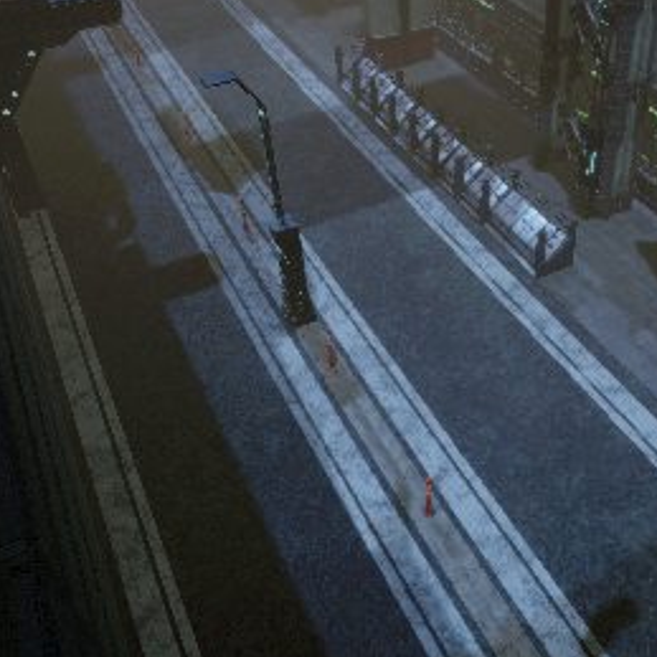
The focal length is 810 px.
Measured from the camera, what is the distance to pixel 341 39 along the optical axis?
1082 inches

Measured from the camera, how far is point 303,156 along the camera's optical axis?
22196mm

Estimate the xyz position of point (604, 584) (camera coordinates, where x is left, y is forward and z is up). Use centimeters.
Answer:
(-432, 1231, -395)

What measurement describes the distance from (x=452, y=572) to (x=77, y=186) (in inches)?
570

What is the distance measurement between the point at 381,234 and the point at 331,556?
8442mm

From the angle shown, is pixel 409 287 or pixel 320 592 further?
pixel 409 287

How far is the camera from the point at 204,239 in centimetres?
1984

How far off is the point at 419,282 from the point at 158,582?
805 centimetres

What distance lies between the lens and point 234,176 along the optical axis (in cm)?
2177

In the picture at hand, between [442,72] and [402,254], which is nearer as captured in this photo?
[402,254]

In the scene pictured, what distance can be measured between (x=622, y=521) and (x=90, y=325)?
11.4 m

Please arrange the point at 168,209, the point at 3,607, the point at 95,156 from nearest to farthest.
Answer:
1. the point at 3,607
2. the point at 168,209
3. the point at 95,156

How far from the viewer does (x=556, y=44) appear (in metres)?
18.2

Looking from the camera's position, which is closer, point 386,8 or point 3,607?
point 3,607

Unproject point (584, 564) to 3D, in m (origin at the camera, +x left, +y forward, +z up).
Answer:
(-4.09, 12.59, -3.71)

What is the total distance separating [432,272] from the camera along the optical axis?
59.4 feet

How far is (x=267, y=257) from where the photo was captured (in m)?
19.1

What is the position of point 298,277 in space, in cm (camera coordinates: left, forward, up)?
(51, 1644, 105)

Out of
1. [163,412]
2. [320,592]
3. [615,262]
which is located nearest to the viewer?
[320,592]

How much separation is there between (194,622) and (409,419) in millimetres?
4899

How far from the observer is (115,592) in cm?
1346

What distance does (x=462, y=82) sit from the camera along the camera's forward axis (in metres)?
24.6

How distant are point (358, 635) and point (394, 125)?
14.3 metres
